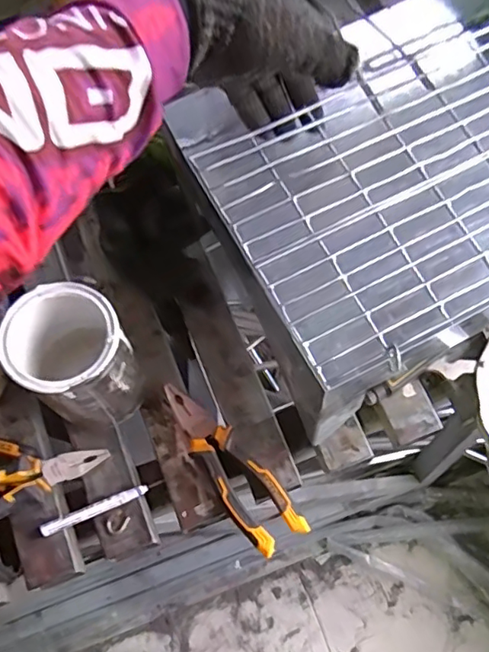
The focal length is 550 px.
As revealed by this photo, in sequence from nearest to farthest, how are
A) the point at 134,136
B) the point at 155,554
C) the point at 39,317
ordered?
the point at 134,136 < the point at 39,317 < the point at 155,554

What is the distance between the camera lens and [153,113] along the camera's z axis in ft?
1.31

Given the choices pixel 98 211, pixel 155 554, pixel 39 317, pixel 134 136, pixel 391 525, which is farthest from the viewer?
pixel 391 525

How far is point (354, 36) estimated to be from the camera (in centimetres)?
56.7

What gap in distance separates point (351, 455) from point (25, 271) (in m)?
0.33

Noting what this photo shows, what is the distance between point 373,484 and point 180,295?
0.60 m

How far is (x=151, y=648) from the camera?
118.8 centimetres

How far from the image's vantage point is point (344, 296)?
0.43 metres

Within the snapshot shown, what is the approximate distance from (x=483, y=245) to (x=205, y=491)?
32.9cm

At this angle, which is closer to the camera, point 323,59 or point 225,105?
point 323,59

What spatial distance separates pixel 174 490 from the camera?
0.52 meters

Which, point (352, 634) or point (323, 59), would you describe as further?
point (352, 634)

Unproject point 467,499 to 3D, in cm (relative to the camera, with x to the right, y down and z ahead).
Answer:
(56.1, 43.3, 127.5)

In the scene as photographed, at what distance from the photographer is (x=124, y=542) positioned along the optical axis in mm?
500

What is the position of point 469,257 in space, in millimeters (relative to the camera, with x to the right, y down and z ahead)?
(179, -51, 442)

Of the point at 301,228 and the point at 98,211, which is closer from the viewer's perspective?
the point at 301,228

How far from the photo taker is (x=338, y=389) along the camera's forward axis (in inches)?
15.92

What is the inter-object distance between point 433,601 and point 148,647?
69.2 centimetres

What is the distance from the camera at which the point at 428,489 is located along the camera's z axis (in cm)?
129.4

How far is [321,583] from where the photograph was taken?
1229 millimetres

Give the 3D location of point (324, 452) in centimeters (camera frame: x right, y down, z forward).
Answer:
(7.9, 12.7, 52.4)

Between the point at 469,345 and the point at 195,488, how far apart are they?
31.5cm

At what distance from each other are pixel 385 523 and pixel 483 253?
98.1 cm
